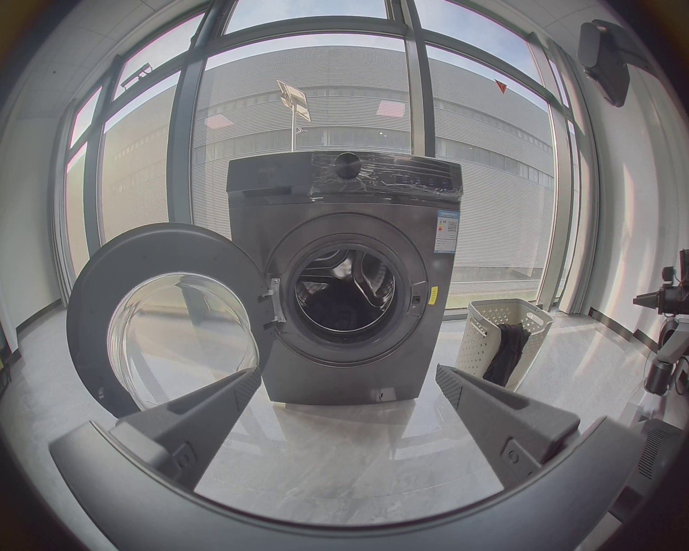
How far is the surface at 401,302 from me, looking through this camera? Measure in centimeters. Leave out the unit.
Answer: 50.0
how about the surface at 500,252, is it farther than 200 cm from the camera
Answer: No.
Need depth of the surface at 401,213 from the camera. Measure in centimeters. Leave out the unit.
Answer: 41.8
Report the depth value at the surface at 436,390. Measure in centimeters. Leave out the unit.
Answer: 67.9
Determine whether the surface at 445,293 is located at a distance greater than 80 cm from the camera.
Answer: No.
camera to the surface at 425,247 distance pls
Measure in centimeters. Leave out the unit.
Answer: 44.7
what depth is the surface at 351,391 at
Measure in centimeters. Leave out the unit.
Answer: 60.1
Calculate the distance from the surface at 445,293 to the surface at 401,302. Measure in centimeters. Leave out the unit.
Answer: 13.5
